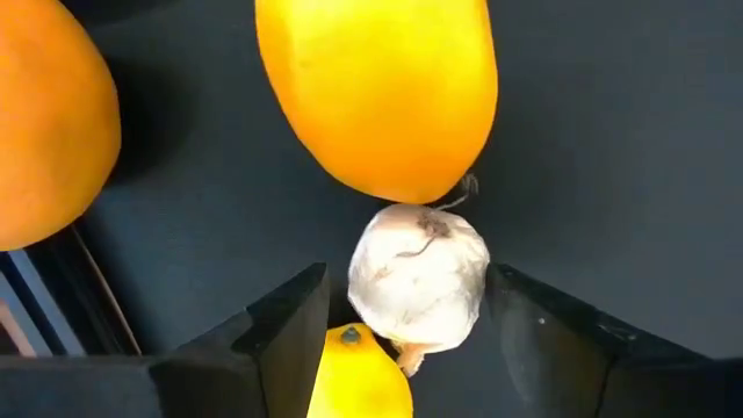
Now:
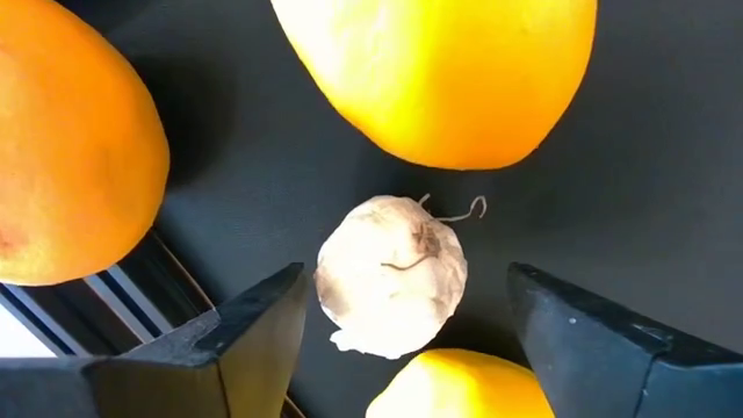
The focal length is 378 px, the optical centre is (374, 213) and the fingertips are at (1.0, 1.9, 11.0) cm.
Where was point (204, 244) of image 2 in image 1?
[130, 245]
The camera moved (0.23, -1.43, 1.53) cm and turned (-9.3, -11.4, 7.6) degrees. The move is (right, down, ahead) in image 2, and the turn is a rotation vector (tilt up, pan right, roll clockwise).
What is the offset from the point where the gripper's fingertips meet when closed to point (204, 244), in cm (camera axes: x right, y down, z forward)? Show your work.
Match in image 1: (130, 245)
Lens distortion: small
Corrected for the turn = (130, 245) rotated by (9.3, 11.4, -7.6) degrees = (228, 207)
Parallax in y = 207 - 244 = -37 px
Pixels from centre = 207 - 213 = -6 px
Depth = (focal length · move down - pixels from centre · move ahead) / parallax = (378 · (-1.43) - (-6) · 1.53) / (-37) = (-540.54 - (-9.18)) / (-37) = -531.36 / (-37) = 14.4 cm
Right of the camera = (x - centre x) · depth / focal length = (204 - 374) · 14.4 / 378 = -6.5 cm
Down from the camera = (y - centre y) · depth / focal length = (244 - 213) · 14.4 / 378 = 1.2 cm
Offset = (right, down, depth) - fingertips = (-6.5, 1.2, 14.4) - (1.0, 1.9, 11.0) = (-7.5, -0.7, 3.4) cm
Would the fingertips close on that exact spot? no
